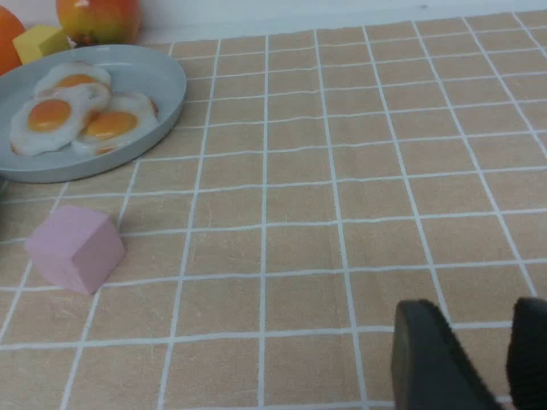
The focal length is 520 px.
Tell me which of the spot at <57, 71> and the spot at <224, 181> sits nearer to the lens.
The spot at <224, 181>

The spot at <119, 166> is how far from the camera? A rough figure will do. Say it as you would aloud.
Thirty-nine centimetres

Camera distance of the spot at <475, 228>? A rough figure will do. Say it as you would aloud.
Thirty-one centimetres

Say the depth of the spot at <304, 148>. A rough figure will do. Say it as you would aloud.
Thirty-eight centimetres

Compute the depth of the spot at <69, 363> in camera coordinates. A rough figure will do. Say it as you would aloud.
Twenty-seven centimetres

How far is the spot at <285, 262> from me, looking through this camera? A rough figure will do. Say it as you would aloud.
Thirty centimetres

